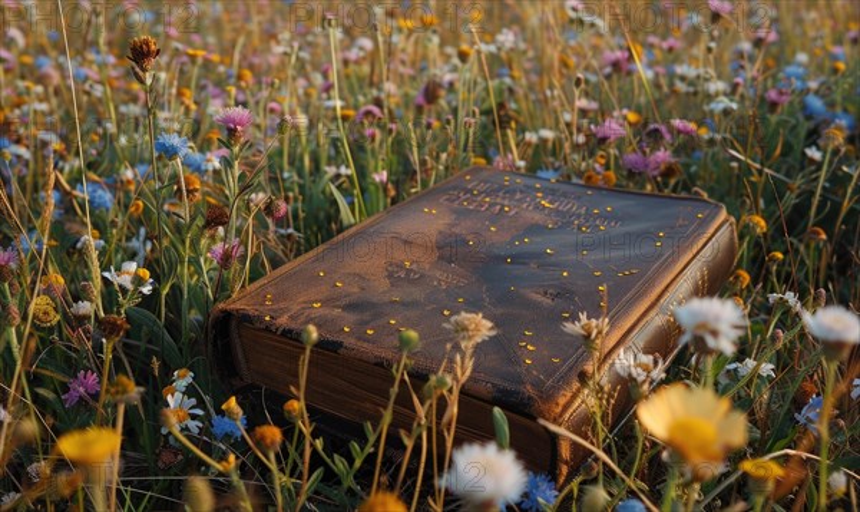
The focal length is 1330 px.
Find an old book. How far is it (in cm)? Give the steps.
Position in the image: (490, 276)
Endpoints: (211, 344), (736, 250)
Apparent size = √((736 - 211)² + (344 - 250)²) = 533 px
Real size ≈ 27.1 cm
Distance from the camera = focal length · real size / apparent size = 1330 · 27.1 / 533 = 67.6 cm
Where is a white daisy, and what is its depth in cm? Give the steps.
Position in the image: (485, 475)
Endpoints: (449, 469), (525, 482)
Apparent size = √((525 - 449)² + (482 - 469)²) = 77 px
Real size ≈ 2.7 cm
Distance from the camera = focal length · real size / apparent size = 1330 · 2.7 / 77 = 46.6 cm
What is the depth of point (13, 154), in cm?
94.3
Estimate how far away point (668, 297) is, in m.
0.695
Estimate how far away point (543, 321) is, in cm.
64.1
